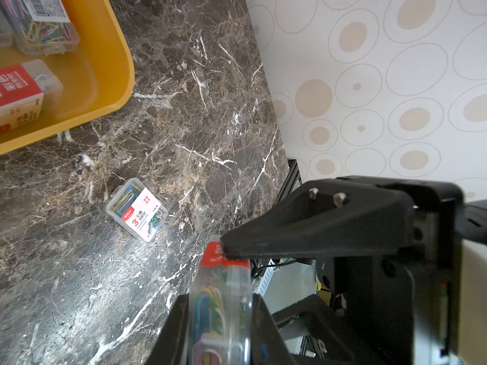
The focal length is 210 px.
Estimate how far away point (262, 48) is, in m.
0.61
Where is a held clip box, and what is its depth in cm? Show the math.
Location: (221, 300)
Opposite edges: (188, 304), (252, 307)
Apparent size = sqrt((252 - 188)^2 + (307 - 304)^2) = 64 px
Actual size ≈ 2.3 cm
Depth = focal length * actual size / apparent size = 210 * 2.3 / 64 = 7.5 cm
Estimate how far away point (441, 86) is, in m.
0.48
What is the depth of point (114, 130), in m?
0.26
